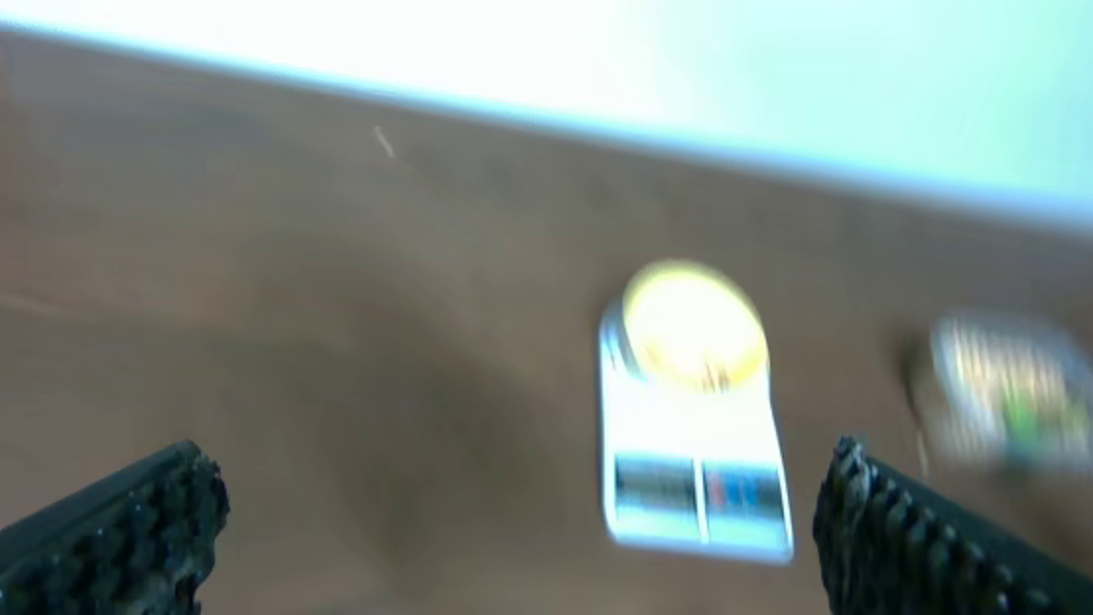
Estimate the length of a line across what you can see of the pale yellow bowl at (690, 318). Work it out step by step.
Actual span ≈ 11.7 cm
Opposite edges: (625, 326), (761, 326)
Span in the image = 761 − 625 = 136 px
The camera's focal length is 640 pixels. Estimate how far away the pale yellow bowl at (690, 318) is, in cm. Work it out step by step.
Distance from the camera = focal length × actual span ÷ span in the image = 640 × 11.7 ÷ 136 = 55.1 cm
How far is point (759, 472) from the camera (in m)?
0.524
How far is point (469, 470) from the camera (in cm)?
49.4
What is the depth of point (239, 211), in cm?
60.8
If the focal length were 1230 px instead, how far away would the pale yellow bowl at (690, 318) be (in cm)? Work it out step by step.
Distance from the camera = focal length × actual span ÷ span in the image = 1230 × 11.7 ÷ 136 = 105.8 cm
